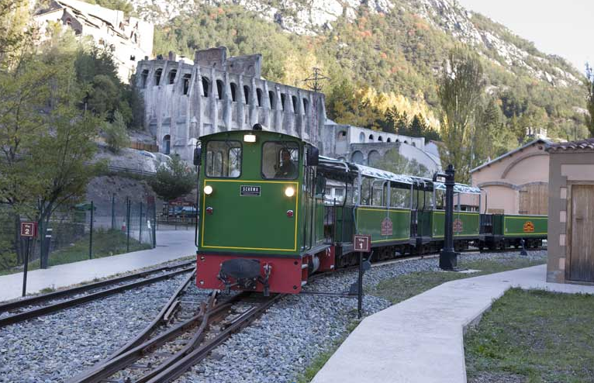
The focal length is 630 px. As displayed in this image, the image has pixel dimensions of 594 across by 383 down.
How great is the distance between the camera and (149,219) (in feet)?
94.9

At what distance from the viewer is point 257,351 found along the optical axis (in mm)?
8422

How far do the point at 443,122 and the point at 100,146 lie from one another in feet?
118

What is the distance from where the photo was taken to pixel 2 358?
769 cm

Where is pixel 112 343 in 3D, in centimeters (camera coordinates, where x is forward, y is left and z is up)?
(865, 255, -209)

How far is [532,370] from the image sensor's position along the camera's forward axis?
25.8 feet

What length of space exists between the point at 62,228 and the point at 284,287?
14732 mm

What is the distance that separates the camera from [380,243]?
2078 cm

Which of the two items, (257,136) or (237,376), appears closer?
(237,376)

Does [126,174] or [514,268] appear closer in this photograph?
[514,268]

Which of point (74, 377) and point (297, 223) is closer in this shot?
point (74, 377)

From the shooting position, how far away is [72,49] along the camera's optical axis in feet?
252

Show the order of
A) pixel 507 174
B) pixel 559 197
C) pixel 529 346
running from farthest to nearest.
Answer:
pixel 507 174 → pixel 559 197 → pixel 529 346

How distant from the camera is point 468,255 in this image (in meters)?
27.7

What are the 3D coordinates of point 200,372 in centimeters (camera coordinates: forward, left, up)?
(728, 112, -210)

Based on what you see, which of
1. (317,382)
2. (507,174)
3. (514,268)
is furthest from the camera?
(507,174)

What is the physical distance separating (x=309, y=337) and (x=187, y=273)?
352 inches

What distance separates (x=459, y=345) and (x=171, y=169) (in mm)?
52330

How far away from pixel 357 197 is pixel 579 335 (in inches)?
362

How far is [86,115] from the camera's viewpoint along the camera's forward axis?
22062 mm

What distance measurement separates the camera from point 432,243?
90.0 ft

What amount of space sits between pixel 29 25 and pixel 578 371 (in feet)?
62.5

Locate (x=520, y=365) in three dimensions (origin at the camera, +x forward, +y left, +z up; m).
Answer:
(8.14, -2.90, -2.26)
